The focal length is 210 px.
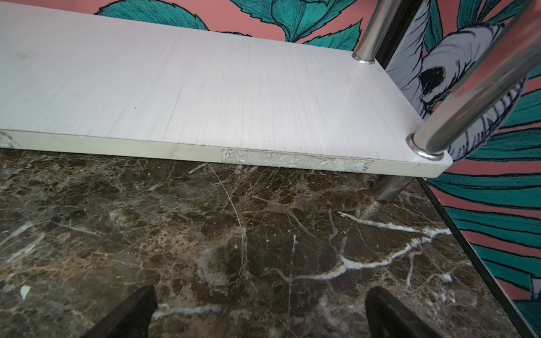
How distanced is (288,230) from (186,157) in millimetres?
105

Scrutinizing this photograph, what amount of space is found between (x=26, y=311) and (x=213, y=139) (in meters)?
0.157

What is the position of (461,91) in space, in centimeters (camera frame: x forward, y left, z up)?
(15.7, -13.3, 5.1)

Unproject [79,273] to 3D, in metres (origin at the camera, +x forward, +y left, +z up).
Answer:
(0.139, 0.136, -0.070)

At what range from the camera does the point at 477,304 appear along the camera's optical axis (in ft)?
0.583

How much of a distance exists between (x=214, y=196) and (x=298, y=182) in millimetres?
89

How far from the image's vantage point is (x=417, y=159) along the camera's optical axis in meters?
0.179

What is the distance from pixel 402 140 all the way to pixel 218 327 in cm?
20.2

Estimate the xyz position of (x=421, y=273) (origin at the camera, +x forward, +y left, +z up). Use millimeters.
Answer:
(186, -131, -85)

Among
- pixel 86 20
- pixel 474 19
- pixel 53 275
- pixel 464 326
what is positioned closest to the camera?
pixel 53 275

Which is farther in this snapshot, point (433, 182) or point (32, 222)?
point (433, 182)

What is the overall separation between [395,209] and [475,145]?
14.9cm

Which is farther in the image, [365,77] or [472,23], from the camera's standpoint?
[472,23]

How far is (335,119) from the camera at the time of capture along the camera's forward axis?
0.196 meters

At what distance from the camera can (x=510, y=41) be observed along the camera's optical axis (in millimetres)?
135

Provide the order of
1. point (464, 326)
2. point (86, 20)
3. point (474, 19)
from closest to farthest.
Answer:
point (464, 326) → point (86, 20) → point (474, 19)

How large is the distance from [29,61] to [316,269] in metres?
0.294

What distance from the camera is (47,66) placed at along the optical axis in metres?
0.173

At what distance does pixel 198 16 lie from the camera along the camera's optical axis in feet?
1.144

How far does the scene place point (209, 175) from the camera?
0.212m

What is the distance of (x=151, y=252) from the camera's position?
15.7cm

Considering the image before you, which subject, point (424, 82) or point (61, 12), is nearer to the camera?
point (61, 12)

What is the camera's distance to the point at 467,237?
0.277 metres
